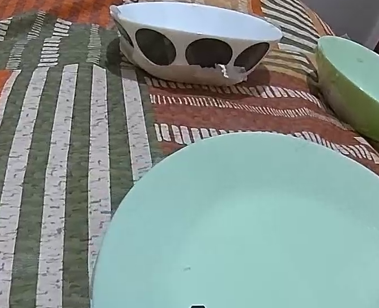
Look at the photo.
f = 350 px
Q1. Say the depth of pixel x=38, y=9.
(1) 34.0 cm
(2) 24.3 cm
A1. (1) 34.0 cm

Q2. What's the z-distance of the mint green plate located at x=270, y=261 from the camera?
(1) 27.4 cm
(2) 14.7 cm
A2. (2) 14.7 cm

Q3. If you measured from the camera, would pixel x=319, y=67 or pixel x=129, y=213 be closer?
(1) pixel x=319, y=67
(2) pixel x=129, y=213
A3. (2) pixel x=129, y=213

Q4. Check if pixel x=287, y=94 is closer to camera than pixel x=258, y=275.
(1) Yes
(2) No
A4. (2) No

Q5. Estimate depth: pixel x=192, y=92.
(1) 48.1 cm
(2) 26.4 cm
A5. (2) 26.4 cm

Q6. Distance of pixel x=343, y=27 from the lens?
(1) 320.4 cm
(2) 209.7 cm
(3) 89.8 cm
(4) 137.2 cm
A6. (2) 209.7 cm

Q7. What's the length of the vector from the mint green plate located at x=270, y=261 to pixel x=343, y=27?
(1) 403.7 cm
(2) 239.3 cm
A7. (2) 239.3 cm

